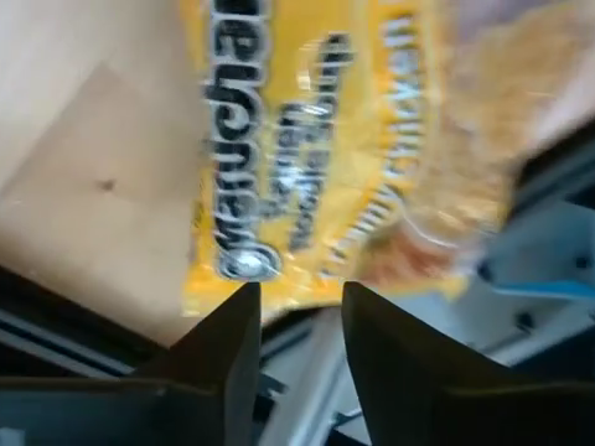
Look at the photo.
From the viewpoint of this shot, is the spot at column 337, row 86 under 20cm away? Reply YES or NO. YES.
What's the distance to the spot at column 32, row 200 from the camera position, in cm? About 15.4cm from the camera.
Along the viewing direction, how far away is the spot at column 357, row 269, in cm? That's 15.2cm.
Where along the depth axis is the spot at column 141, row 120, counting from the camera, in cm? It's roughly 14.1cm from the lens.
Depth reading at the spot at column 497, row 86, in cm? About 10.8cm.
